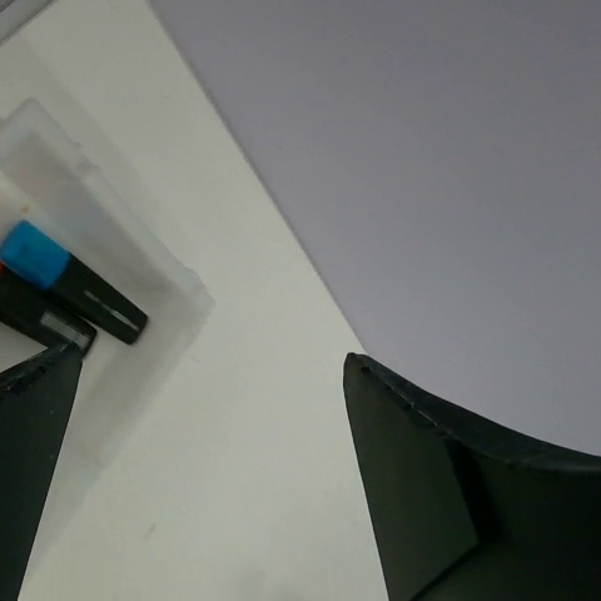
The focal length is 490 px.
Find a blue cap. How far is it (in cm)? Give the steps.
Location: (34, 256)
Opposite edges: (8, 237), (59, 274)
Size in pixels = √((59 - 8)² + (274 - 237)²) = 63 px
Real size ≈ 3.4 cm
Depth = focal length × real size / size in pixels = 490 × 3.4 / 63 = 26.4 cm
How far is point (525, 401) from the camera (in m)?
0.436
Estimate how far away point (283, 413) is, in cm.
46.3
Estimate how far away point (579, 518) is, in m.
0.050
